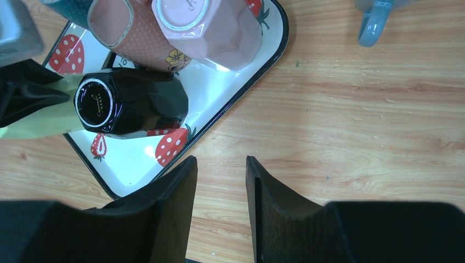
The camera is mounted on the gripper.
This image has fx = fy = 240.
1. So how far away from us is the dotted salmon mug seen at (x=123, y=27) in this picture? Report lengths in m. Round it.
0.21 metres
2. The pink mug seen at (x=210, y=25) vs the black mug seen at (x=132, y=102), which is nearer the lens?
The pink mug
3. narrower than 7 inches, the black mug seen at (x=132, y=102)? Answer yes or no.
Yes
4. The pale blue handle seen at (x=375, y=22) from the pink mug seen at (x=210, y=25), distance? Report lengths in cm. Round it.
13 centimetres
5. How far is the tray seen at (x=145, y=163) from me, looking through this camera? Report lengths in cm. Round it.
35 centimetres
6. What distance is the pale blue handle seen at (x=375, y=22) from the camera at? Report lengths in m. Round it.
0.18 metres
